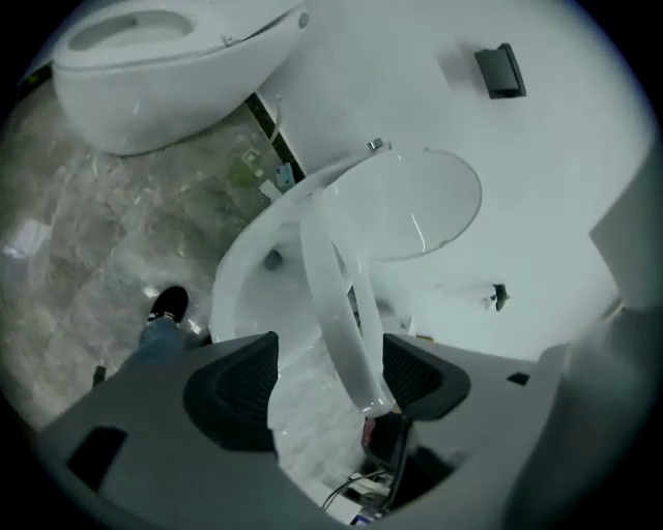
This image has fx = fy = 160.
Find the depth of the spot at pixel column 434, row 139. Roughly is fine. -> ~441 mm
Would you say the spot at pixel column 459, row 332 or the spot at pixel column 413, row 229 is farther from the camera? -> The spot at pixel column 459, row 332
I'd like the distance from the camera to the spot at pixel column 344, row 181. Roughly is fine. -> ~408 mm
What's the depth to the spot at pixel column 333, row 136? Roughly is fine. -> ~609 mm
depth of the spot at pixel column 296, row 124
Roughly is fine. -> ~619 mm
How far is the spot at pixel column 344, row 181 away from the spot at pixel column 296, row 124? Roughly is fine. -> ~551 mm
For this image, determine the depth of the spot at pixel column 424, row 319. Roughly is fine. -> ~1260 mm
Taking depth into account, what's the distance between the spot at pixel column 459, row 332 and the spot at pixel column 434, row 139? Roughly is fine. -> ~1599 mm
